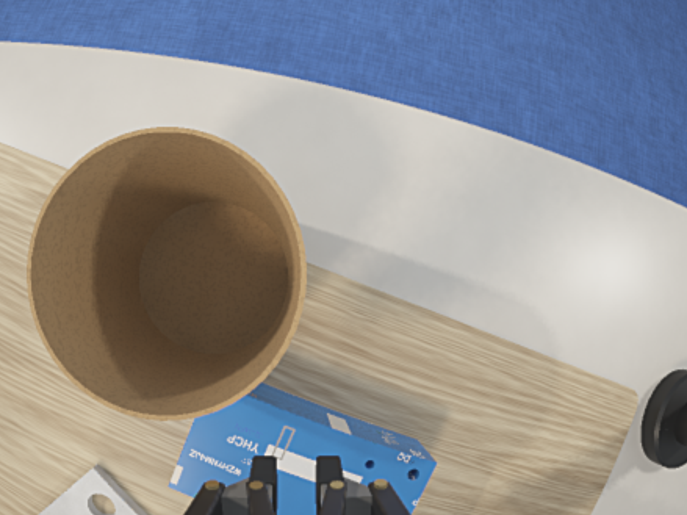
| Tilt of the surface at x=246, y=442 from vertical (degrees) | 90° |
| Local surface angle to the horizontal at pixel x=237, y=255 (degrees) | 0° |
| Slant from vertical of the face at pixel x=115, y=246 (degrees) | 2° |
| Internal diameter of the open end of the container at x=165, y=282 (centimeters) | 10.6 centimeters |
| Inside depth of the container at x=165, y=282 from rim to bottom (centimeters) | 13.3 centimeters |
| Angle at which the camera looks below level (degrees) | 82° |
